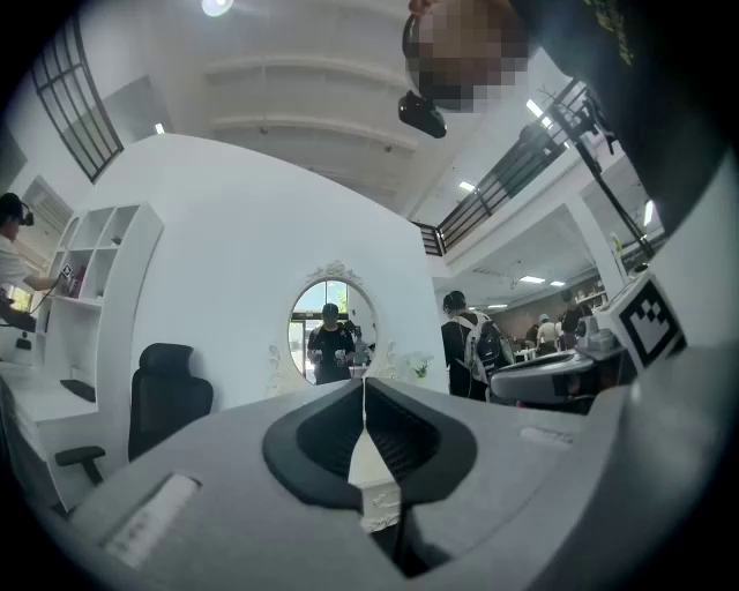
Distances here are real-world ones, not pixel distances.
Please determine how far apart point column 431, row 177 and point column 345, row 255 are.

441.6 centimeters.

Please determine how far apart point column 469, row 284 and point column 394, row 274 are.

359.4 centimeters.

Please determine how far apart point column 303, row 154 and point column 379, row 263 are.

444.8 centimeters.

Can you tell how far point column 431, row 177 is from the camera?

390.8 centimeters.

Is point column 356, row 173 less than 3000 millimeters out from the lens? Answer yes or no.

No.

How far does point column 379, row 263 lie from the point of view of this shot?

107.8 centimeters.

